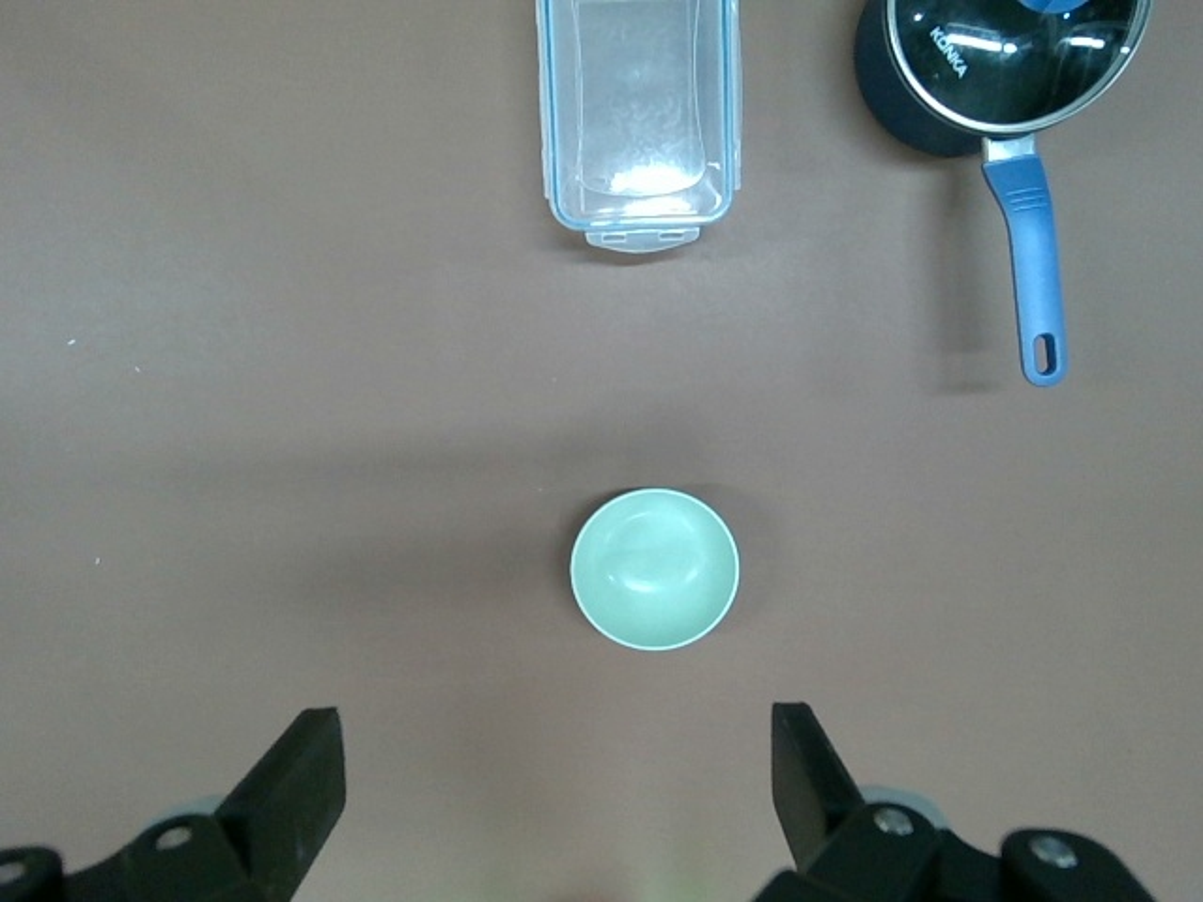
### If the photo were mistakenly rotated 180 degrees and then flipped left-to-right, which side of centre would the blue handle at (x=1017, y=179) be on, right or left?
Right.

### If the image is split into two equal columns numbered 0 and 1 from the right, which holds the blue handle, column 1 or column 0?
Column 0.

